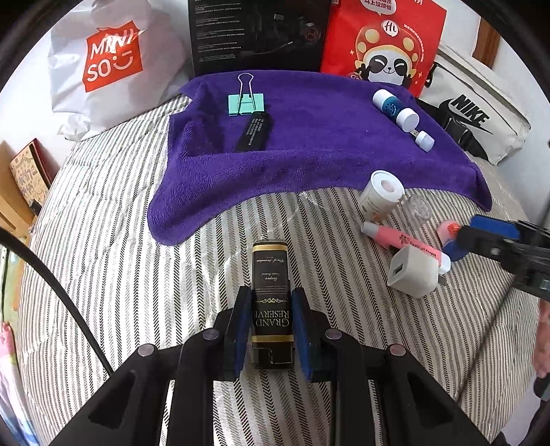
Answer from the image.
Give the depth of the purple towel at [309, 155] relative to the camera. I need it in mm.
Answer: 142 millimeters.
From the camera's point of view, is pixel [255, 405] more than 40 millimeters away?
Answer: Yes.
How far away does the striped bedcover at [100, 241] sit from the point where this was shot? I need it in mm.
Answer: 136 millimeters.
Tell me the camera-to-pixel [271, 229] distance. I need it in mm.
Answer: 151 millimeters.
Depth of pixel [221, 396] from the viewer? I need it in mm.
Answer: 88 millimeters.
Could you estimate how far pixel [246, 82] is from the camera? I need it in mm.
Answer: 250 millimeters.
